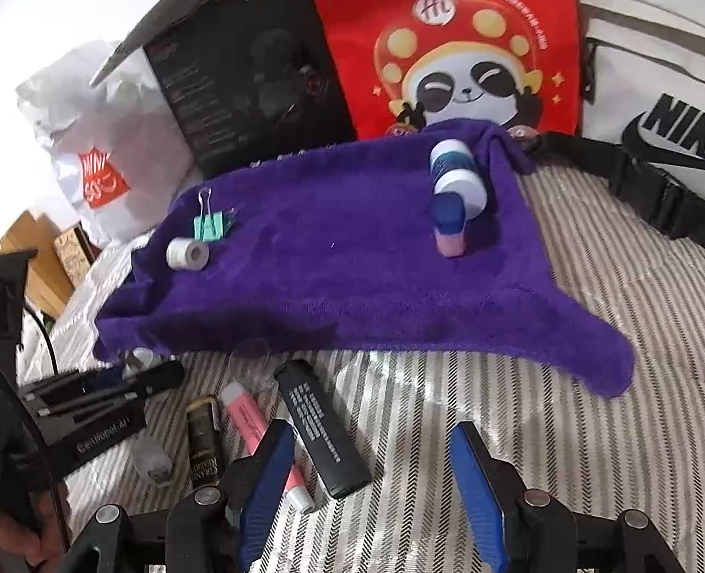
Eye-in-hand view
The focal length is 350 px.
- What's the depth of the spot at x=107, y=237 in this frame in m?
- It's roughly 0.444m from the lens.
- Determine whether the spot at x=243, y=140 is located at a distance greater than 0.2m from the camera.
- yes
- Figure out whether the spot at x=506, y=493 or the spot at x=599, y=291 is nearer the camera.
- the spot at x=506, y=493
